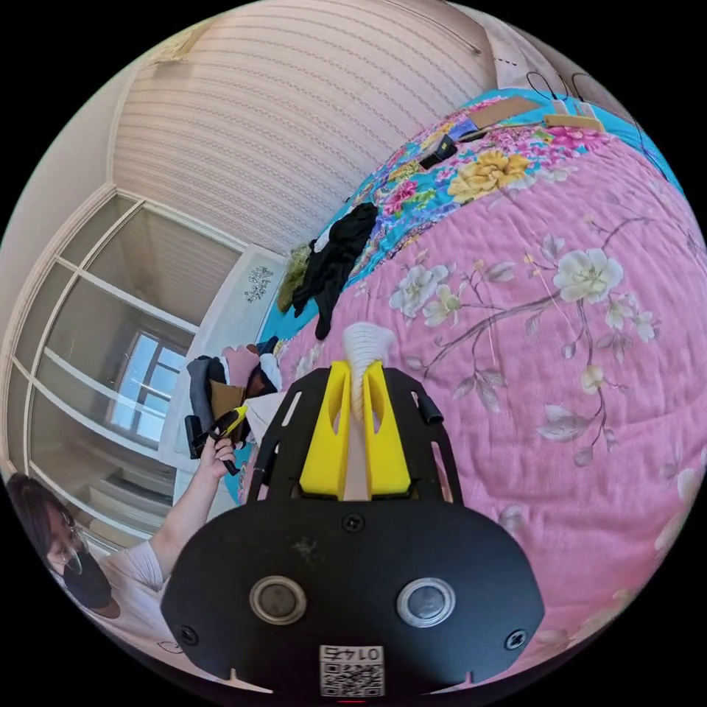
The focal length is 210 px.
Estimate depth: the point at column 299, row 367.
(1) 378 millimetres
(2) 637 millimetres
2
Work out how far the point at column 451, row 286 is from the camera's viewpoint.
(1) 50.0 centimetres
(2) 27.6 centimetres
2
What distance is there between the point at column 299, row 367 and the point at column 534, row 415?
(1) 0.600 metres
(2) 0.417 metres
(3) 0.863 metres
1
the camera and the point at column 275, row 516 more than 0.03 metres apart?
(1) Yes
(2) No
1
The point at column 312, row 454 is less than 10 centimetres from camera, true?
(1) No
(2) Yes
2
